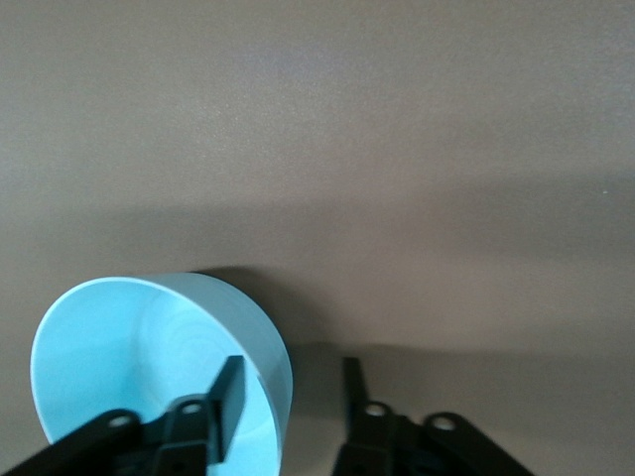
**Question:** Report the depth value at the blue bowl at (128,347). Tell me briefly.
**Answer:** It's roughly 20.3 cm from the lens.

**Question:** Depth reading at point (330,314)? Tell me briefly.
**Answer:** Approximately 17.2 cm.

**Question:** How much distance separates the camera from point (462,35)? Tell me briefly.
**Answer:** Maybe 13.7 cm.

**Question:** Estimate the distance that separates the blue bowl at (128,347) and point (552,274). Tell me briefly.
**Answer:** About 20.3 cm apart.

